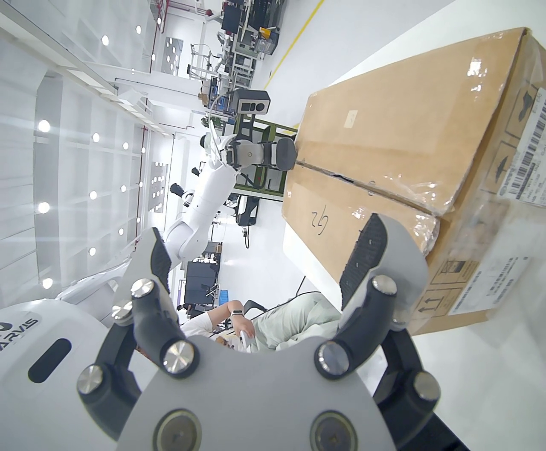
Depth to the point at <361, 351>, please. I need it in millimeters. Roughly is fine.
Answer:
61 mm
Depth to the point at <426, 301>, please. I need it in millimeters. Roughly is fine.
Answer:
161 mm
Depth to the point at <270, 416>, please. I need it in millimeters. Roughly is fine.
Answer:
47 mm
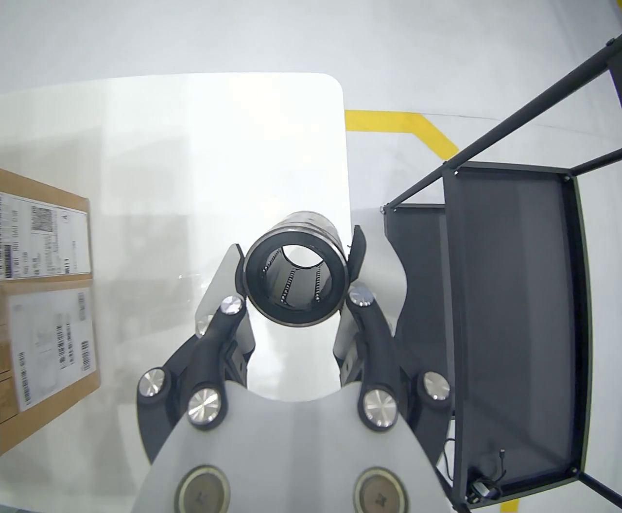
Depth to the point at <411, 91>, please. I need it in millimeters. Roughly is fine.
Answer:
1060 mm
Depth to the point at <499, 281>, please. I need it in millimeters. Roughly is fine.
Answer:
518 mm
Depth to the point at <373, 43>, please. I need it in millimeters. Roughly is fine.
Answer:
1082 mm
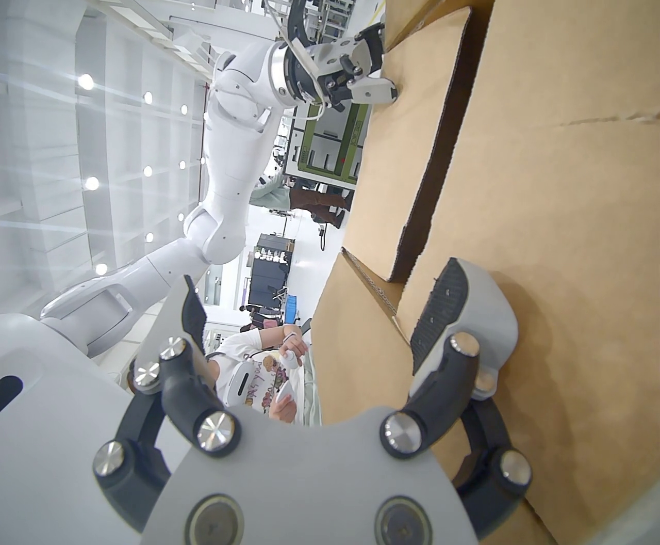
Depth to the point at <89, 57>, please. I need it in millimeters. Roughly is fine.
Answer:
3542 mm
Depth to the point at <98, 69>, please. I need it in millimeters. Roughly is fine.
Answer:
3734 mm
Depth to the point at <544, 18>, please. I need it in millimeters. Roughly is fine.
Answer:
75 mm
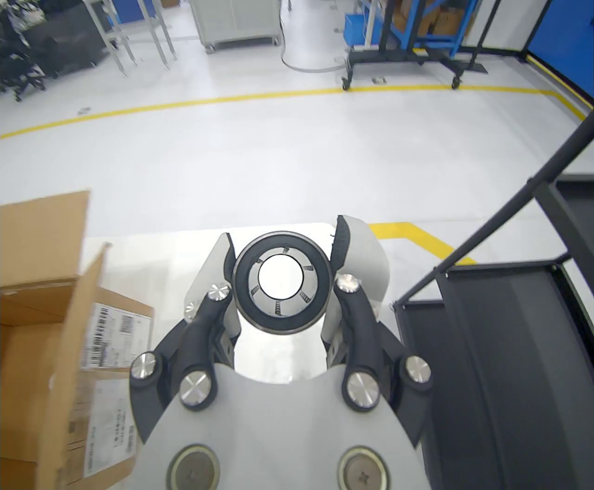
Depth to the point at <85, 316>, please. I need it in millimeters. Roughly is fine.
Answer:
165 mm
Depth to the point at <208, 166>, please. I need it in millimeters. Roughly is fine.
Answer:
1505 mm
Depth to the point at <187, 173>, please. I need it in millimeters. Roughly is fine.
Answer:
1487 mm
